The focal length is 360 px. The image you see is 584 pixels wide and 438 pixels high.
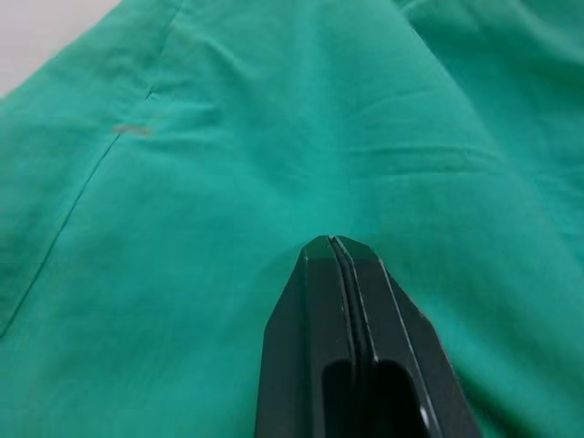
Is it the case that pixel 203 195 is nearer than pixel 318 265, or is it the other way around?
pixel 318 265

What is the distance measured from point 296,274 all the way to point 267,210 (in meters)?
0.03

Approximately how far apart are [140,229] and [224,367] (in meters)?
0.04

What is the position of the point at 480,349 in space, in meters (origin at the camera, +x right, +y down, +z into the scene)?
(0.041, 0.029, 0.077)

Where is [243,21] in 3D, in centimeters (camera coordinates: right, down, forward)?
(-1.7, -7.0, 12.7)

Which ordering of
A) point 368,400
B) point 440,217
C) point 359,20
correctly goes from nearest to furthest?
point 368,400 < point 440,217 < point 359,20

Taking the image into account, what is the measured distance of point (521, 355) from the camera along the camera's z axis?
0.07m

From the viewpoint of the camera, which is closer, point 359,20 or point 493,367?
point 493,367

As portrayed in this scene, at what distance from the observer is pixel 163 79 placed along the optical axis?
118 mm

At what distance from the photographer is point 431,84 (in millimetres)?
110

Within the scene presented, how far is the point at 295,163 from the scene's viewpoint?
11.0 cm

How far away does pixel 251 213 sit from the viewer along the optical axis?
3.98 inches

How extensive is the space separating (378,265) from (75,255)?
0.07 meters

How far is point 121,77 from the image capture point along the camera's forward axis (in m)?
0.12

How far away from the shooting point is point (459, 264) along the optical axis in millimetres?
84

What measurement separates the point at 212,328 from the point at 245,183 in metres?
0.04

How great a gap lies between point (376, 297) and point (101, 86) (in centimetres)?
10.4

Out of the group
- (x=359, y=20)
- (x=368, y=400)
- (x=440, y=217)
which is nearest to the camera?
(x=368, y=400)

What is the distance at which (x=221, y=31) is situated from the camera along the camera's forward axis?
0.13 metres

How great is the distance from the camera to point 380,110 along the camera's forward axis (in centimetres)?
10.9

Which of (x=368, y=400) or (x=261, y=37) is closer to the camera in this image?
(x=368, y=400)

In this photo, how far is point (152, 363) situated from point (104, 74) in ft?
0.29

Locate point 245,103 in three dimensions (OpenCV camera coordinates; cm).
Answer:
(-1.5, -3.7, 11.6)
